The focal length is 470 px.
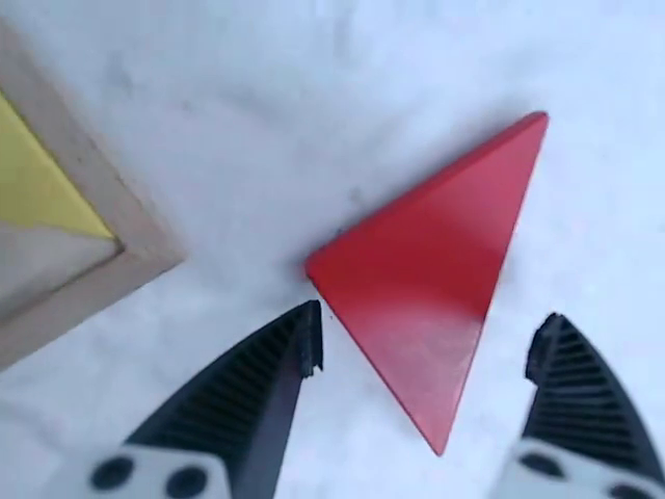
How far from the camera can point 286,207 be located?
0.397 feet

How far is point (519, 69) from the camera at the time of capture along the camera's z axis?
0.375ft

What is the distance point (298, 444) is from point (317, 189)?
0.076 m

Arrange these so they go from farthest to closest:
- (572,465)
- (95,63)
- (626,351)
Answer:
1. (626,351)
2. (95,63)
3. (572,465)

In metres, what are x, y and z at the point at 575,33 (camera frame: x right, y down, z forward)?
(0.059, -0.050, 0.112)

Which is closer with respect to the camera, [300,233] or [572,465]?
[572,465]

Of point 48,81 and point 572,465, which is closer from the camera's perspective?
point 572,465

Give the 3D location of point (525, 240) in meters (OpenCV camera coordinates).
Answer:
(0.053, -0.001, 0.125)

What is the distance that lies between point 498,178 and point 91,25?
102 mm

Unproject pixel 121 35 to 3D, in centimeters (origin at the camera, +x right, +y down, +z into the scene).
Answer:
(-4.8, -4.8, 11.0)

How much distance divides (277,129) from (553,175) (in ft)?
0.232

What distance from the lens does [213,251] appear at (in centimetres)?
12.3

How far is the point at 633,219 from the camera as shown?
0.409 feet

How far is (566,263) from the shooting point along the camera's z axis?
0.418 feet

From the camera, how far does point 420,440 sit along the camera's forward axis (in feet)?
0.463

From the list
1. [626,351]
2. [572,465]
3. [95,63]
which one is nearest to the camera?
[572,465]

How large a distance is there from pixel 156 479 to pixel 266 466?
2.5 centimetres

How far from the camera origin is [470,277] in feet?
0.402

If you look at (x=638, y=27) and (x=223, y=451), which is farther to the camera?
(x=638, y=27)

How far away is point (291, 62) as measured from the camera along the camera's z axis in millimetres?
112

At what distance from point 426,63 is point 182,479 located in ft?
0.329

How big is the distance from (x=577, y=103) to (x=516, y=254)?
1.58 inches

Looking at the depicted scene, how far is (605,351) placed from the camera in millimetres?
135
